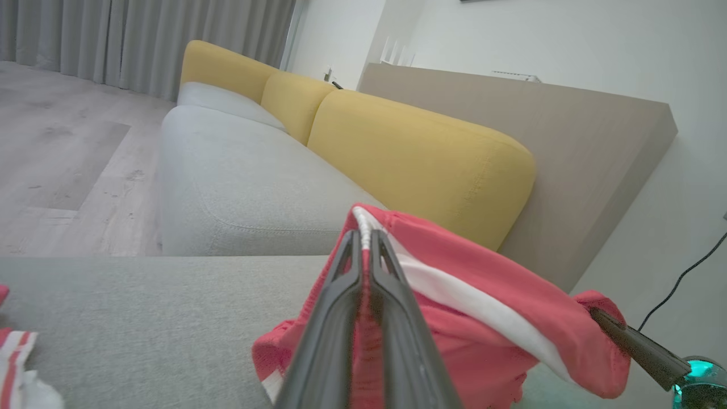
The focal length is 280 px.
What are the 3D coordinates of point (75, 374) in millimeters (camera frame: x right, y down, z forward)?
(-178, 98, 161)

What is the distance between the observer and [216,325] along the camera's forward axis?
233 mm

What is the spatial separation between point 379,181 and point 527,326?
0.90 m

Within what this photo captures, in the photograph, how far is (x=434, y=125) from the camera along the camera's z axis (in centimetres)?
87.9

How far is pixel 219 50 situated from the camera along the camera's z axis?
7.467ft

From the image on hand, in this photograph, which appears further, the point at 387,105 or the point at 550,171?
the point at 387,105

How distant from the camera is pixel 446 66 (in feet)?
5.12

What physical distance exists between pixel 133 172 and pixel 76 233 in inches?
20.95

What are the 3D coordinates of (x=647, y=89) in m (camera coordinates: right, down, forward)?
(0.941, -0.424, 0.868)

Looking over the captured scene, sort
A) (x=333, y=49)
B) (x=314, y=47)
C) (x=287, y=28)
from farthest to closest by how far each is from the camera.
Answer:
(x=287, y=28) → (x=314, y=47) → (x=333, y=49)

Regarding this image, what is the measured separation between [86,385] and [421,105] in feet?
4.58

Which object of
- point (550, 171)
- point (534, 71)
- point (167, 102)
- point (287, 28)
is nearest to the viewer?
point (550, 171)

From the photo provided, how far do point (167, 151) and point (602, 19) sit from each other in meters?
1.60

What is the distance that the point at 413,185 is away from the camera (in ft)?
2.89

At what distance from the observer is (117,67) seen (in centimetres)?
251.1

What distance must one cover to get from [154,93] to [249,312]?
347.3cm

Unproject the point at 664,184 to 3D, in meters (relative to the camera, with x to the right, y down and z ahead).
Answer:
(0.933, -0.099, 0.814)

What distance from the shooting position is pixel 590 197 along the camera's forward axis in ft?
2.50

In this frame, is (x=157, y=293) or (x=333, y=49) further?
(x=333, y=49)

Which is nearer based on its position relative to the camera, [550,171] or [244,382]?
[244,382]

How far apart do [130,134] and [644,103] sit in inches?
90.26

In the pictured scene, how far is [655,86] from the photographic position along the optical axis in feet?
2.79

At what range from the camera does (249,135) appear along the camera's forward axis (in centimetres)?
97.5
